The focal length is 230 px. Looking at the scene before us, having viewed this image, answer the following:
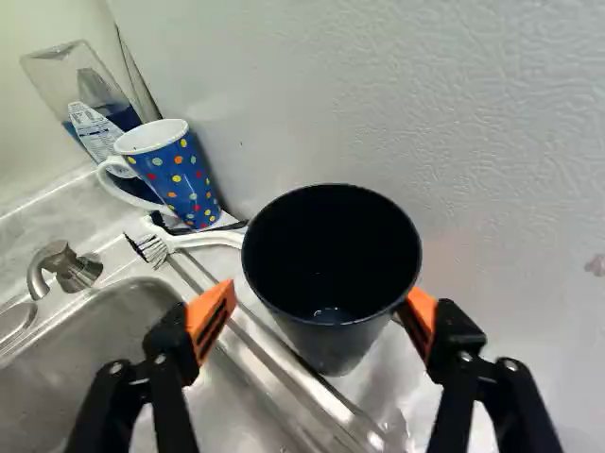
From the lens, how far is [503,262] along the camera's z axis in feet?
0.424

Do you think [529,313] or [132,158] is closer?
[529,313]

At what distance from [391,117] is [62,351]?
0.466 metres

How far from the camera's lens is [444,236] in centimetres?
14.5

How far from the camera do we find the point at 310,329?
0.305 feet

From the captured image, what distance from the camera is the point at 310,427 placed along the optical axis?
196 mm

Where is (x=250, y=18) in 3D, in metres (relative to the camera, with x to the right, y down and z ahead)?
(-0.039, -0.139, 0.140)

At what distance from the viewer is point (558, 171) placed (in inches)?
3.52

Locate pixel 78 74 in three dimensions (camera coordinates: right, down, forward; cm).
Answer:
(-28.1, -19.5, 25.8)

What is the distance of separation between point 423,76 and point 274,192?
0.183 metres

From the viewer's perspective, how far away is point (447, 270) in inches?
6.29

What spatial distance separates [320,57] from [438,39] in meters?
0.063

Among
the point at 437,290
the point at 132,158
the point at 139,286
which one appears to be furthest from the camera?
the point at 139,286

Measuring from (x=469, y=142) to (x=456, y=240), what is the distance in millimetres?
62

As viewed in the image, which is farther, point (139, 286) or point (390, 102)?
point (139, 286)

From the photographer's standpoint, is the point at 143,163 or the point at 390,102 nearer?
the point at 390,102

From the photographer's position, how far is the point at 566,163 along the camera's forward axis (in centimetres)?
8.6

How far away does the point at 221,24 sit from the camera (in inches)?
6.26

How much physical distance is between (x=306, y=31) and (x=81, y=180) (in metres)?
0.408

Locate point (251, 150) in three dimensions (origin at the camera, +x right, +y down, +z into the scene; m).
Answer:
(-0.063, -0.089, 0.236)

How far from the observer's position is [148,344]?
103mm

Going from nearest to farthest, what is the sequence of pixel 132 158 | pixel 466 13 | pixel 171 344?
pixel 466 13
pixel 171 344
pixel 132 158

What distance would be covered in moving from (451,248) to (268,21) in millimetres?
183
